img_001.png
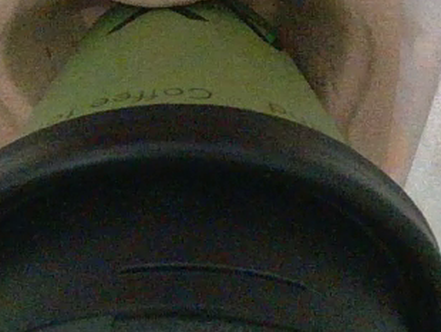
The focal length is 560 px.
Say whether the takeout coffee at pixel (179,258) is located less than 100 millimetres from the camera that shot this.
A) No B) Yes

B

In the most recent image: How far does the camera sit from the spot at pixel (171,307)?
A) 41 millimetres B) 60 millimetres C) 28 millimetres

B

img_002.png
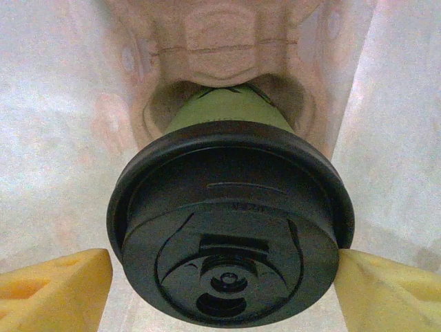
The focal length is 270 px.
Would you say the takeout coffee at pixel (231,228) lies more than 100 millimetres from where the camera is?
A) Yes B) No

B

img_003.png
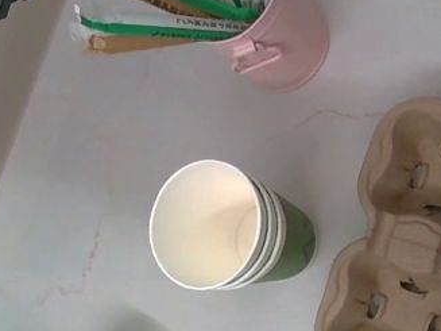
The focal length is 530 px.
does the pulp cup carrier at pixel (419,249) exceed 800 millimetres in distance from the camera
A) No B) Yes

A

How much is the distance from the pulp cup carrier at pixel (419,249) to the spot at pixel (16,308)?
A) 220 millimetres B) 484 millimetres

B

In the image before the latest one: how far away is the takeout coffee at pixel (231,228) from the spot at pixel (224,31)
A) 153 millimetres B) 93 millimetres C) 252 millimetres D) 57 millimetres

B

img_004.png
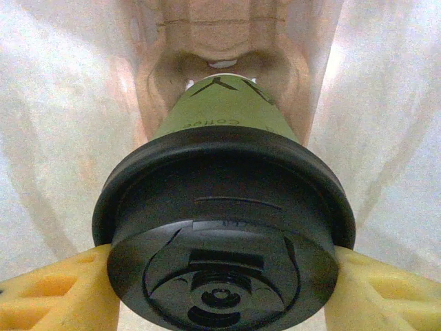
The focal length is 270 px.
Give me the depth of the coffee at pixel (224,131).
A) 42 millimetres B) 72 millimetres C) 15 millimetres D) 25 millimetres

B

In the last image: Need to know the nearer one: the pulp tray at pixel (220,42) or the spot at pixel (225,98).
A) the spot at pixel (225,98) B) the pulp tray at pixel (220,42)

A

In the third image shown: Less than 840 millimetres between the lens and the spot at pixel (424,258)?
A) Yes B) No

A

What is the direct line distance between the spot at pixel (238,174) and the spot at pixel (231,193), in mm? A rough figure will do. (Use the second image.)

8 millimetres

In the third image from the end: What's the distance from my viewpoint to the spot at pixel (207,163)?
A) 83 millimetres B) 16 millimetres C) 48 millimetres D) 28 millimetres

A

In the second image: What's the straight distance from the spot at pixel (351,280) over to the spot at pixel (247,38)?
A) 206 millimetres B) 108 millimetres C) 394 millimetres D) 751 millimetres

B

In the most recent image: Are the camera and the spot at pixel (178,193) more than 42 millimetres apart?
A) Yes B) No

A

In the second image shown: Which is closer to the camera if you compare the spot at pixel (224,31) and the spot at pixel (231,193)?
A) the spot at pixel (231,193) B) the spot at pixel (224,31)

A

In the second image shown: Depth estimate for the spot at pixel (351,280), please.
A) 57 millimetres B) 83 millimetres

B

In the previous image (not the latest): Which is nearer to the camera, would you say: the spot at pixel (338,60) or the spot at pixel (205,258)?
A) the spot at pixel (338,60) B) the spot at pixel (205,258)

B

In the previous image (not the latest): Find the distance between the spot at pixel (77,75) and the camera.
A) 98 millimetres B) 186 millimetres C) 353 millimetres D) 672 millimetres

D

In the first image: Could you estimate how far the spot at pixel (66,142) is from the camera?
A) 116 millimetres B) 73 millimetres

B

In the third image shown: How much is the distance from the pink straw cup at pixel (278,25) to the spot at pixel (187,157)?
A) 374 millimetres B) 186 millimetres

B

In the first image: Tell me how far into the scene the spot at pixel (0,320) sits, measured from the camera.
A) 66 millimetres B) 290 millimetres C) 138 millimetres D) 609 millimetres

A

